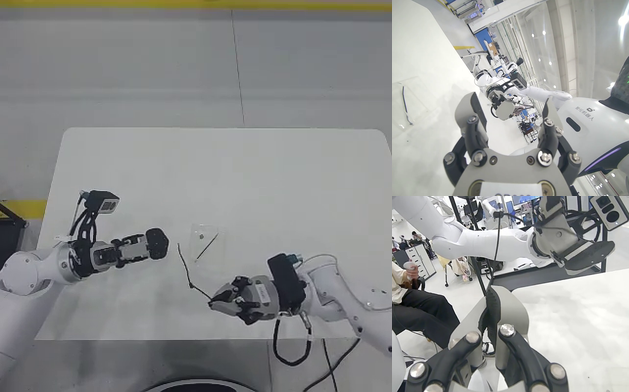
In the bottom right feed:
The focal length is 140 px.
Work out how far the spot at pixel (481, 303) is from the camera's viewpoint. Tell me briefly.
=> It's about 11 cm away.
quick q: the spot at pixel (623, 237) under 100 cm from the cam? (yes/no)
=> no
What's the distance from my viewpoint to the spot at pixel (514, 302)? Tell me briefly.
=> It's about 9 cm away.
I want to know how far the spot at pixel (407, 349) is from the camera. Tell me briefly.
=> About 120 cm from the camera.
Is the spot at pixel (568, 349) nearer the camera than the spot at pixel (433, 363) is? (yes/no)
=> no
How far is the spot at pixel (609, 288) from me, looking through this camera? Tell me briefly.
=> 44 cm or so.
